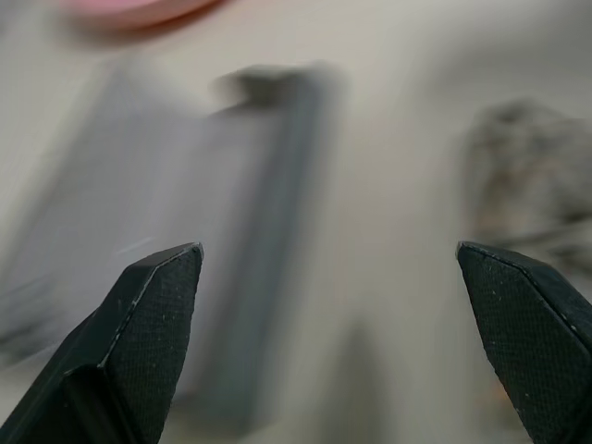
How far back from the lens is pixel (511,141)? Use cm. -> approx. 16.5 cm
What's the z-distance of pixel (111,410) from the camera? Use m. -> approx. 0.058 m
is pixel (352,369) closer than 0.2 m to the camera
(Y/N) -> Y
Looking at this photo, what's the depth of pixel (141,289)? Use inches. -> approx. 2.7 in
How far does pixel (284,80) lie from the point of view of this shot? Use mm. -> approx. 220 mm
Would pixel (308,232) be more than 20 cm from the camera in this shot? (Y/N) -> N
